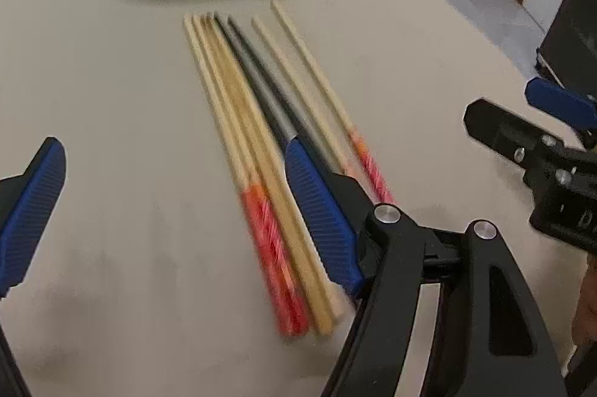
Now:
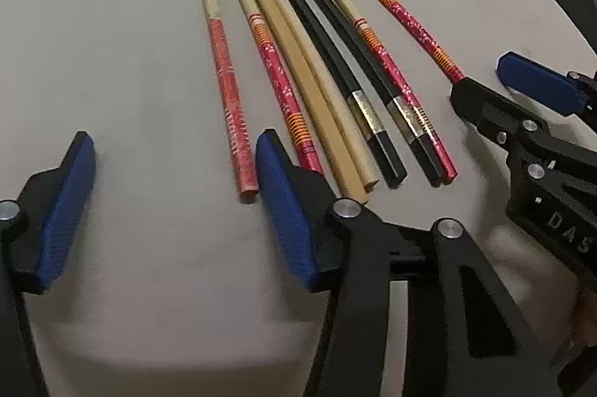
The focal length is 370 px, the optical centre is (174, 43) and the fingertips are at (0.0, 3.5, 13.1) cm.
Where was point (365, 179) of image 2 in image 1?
[333, 315]
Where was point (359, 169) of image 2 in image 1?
[328, 308]
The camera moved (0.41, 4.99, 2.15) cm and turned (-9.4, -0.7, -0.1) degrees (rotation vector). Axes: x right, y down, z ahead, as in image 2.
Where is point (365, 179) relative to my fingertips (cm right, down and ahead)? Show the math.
Same point in image 1: (333, 315)
Lens distortion: too large to triangulate
Depth ≈ 11.1 cm
Right of the camera ≈ 6.7 cm
Down from the camera ≈ 4.8 cm
Offset = (right, down, depth) - fingertips = (6.7, 4.8, 11.1) - (0.0, 3.5, 13.1) = (6.7, 1.3, -2.0) cm
Is that point where the fingertips would close? no
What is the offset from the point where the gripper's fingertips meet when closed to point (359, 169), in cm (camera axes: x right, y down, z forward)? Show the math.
Same point in image 1: (328, 308)
Lens distortion: too large to triangulate
Depth ≈ 11.4 cm
Right of the camera ≈ 6.6 cm
Down from the camera ≈ 4.5 cm
Offset = (right, down, depth) - fingertips = (6.6, 4.5, 11.4) - (0.0, 3.5, 13.1) = (6.6, 1.0, -1.7) cm
Is that point where the fingertips would close? no
